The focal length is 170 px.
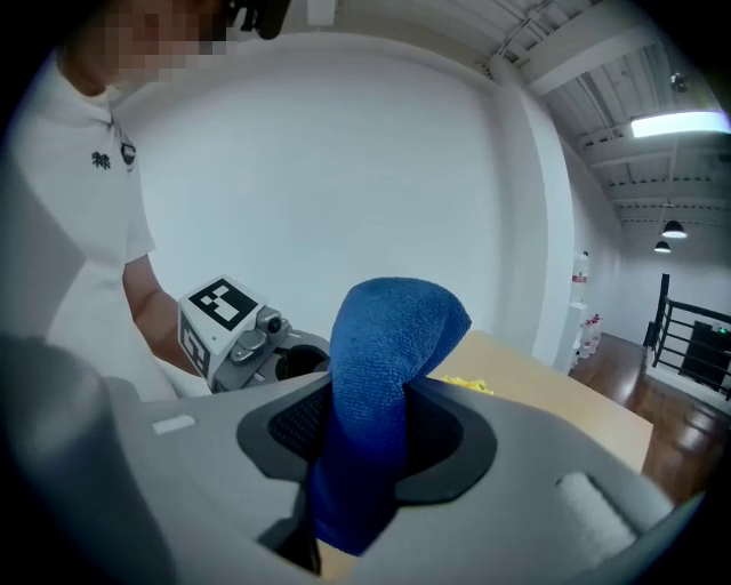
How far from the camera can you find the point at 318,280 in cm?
68.0

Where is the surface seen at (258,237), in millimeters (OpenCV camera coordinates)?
(-423, -208, 592)

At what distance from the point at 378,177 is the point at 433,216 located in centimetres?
31.5

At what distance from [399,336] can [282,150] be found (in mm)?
834

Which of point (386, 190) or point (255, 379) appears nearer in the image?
point (255, 379)

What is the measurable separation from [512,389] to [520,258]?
2.730 feet

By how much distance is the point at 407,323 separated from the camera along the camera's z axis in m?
0.10

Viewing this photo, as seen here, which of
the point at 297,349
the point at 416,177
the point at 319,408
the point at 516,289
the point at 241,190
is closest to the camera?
the point at 319,408

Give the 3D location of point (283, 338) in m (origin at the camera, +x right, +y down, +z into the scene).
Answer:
(-0.098, 0.057, 0.186)

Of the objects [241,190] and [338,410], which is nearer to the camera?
[338,410]

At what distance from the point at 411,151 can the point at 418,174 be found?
123mm

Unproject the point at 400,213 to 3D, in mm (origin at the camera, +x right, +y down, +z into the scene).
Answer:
(146, -342, 718)

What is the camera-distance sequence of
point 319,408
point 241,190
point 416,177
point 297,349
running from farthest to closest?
point 416,177
point 241,190
point 297,349
point 319,408

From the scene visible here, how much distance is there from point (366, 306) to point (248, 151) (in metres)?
0.87

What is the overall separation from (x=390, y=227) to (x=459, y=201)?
443 millimetres

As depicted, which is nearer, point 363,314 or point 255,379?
point 363,314

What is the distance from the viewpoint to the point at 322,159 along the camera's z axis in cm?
59.5

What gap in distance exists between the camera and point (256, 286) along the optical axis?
620mm

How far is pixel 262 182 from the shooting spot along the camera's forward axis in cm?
55.4

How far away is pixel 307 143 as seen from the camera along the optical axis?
1.854 ft

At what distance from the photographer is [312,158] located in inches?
23.00

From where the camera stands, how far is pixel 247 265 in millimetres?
599

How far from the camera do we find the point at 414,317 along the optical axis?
0.10m
